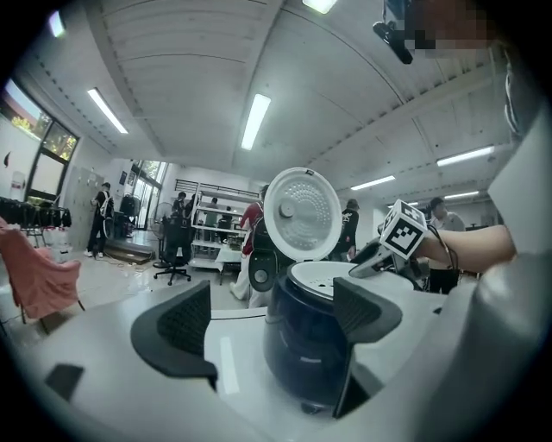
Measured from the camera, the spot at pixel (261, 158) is 10.4 feet away.
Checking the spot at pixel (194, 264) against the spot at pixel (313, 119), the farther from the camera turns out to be the spot at pixel (194, 264).
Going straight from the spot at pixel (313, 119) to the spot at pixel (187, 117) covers 7.3 feet.
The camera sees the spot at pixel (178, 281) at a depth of 6.0 feet.
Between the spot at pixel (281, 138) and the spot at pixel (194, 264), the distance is 10.7 feet.
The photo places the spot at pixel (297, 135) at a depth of 7.3 feet.
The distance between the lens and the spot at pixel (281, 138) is 7.8 feet.
